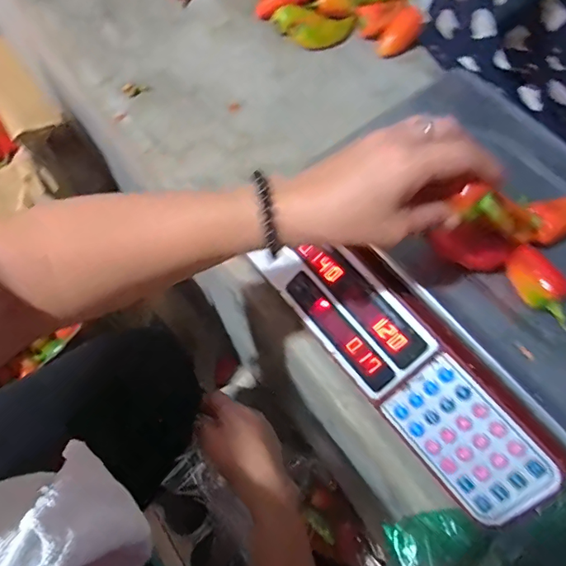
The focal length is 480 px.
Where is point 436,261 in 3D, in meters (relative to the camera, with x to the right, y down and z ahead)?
(0.136, -0.019, 0.427)

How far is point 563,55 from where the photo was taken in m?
0.495

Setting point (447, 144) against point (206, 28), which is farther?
point (206, 28)

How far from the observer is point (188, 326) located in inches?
37.04

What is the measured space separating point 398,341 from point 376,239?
17.0 centimetres

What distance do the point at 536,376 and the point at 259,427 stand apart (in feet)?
0.803

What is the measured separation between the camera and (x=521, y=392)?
384mm

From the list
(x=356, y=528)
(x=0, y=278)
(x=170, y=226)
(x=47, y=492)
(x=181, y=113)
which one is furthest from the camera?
(x=356, y=528)

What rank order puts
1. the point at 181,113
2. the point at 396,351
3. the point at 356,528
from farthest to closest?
1. the point at 356,528
2. the point at 181,113
3. the point at 396,351

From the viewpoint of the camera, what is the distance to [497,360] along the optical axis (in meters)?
0.406

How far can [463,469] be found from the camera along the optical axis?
0.421m

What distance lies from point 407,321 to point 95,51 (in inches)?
22.33

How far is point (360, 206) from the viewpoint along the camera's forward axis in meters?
0.292

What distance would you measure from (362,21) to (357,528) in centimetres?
77.4

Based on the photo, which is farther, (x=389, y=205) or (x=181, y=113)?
(x=181, y=113)

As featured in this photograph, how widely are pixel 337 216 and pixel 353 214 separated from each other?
10mm

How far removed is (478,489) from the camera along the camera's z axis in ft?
1.368

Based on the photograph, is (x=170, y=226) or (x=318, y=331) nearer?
(x=170, y=226)

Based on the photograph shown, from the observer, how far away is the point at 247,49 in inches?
26.85

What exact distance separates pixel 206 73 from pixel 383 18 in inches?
10.20

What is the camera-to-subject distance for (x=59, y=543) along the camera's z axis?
0.203 m

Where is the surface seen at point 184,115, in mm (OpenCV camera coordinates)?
(-133, -226, 636)

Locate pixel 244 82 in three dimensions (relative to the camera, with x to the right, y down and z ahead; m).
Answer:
(-0.053, -0.277, 0.657)
